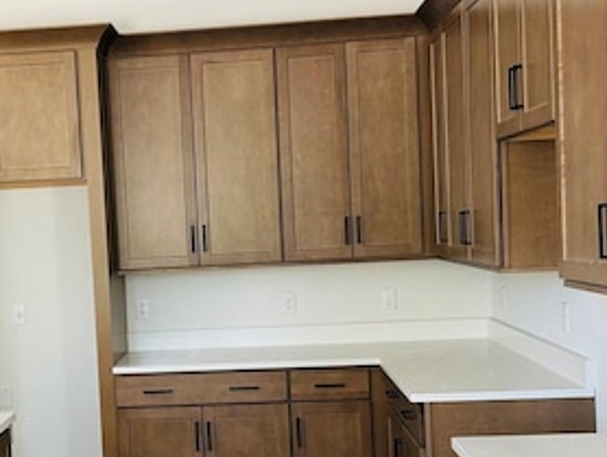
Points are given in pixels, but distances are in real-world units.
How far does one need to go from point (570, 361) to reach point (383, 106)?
1522 mm

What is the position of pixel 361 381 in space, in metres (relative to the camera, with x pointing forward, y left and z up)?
(4.38, -0.26, -0.70)

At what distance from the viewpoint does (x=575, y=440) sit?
2774 millimetres

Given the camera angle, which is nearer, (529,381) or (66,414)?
(529,381)

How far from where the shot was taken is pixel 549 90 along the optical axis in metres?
2.84

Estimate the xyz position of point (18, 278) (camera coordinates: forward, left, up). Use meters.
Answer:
(4.91, 1.51, -0.26)

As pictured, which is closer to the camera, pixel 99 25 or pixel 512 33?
pixel 512 33

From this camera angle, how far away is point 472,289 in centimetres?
495

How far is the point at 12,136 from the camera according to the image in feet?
13.9

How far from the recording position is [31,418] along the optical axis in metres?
4.94

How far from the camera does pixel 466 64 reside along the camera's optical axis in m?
3.84

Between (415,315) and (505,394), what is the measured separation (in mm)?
1477

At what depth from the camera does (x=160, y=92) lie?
178 inches

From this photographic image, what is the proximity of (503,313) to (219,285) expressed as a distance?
4.58 feet

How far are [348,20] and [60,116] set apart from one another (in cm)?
140

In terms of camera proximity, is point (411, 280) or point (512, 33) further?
point (411, 280)

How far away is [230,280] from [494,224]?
1726mm

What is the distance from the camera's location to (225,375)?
436cm

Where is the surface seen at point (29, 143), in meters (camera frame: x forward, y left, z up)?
(4.23, 1.24, 0.39)

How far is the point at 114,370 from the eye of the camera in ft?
14.2

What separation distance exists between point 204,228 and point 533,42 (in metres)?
2.01
